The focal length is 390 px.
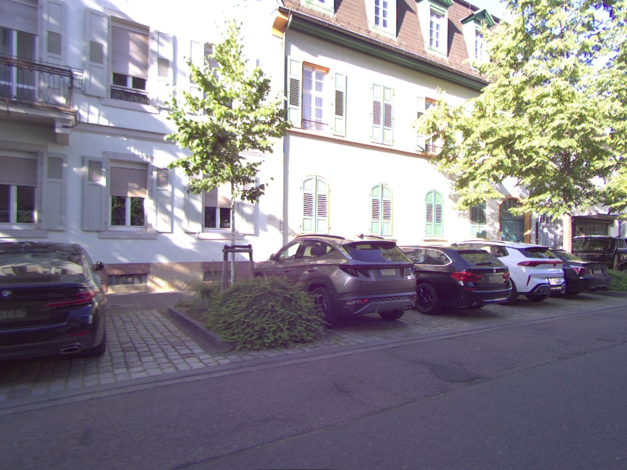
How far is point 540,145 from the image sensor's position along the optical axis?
12.4 meters

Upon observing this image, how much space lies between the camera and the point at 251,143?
7476 millimetres

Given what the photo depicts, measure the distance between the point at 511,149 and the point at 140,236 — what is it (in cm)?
1345

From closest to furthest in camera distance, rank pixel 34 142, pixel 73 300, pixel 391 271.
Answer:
1. pixel 73 300
2. pixel 391 271
3. pixel 34 142

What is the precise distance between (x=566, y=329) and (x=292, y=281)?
16.5 feet

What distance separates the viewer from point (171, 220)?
11326 millimetres

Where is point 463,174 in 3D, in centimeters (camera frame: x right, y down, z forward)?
(598, -232, 1565)

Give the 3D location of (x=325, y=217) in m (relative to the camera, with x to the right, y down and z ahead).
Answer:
(0.42, -0.62, 14.32)

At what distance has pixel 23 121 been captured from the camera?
9395 mm

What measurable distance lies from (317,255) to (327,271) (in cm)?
54

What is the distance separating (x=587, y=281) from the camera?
11127 mm

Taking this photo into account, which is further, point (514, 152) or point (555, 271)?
point (514, 152)

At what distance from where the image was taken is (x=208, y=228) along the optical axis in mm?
12164

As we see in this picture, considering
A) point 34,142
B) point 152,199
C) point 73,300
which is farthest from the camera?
point 152,199

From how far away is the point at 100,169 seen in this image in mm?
10282

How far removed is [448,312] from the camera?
8461mm

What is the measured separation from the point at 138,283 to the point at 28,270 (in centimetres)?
709

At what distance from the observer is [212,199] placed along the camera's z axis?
1219 centimetres

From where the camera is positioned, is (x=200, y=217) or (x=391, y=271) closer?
(x=391, y=271)

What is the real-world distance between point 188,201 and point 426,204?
1076 centimetres

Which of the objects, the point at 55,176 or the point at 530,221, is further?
the point at 530,221

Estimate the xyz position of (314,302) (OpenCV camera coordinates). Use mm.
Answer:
(3, 1180, 7047)

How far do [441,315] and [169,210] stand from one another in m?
7.95
